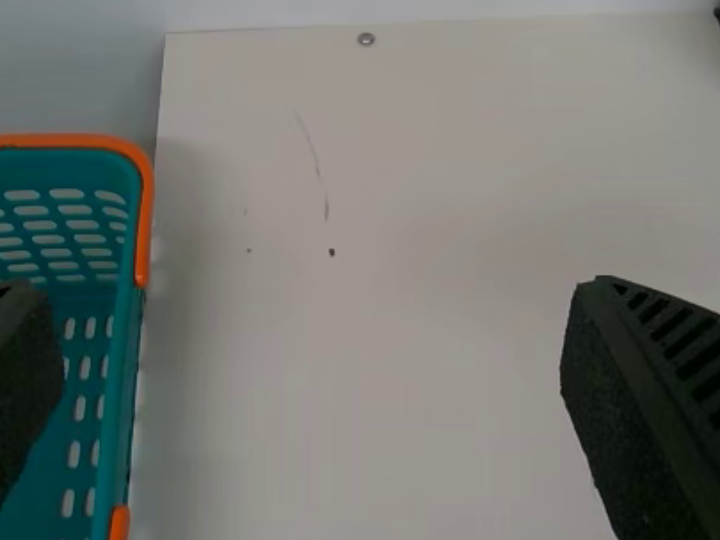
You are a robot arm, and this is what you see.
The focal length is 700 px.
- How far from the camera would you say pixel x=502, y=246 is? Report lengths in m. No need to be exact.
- 0.49 m
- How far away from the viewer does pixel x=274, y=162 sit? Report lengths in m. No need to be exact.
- 0.53 m
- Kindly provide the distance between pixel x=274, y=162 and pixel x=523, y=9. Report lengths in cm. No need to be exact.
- 27 cm
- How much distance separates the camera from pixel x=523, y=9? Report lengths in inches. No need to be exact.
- 24 in
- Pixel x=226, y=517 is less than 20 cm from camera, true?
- no
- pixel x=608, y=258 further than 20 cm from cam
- yes
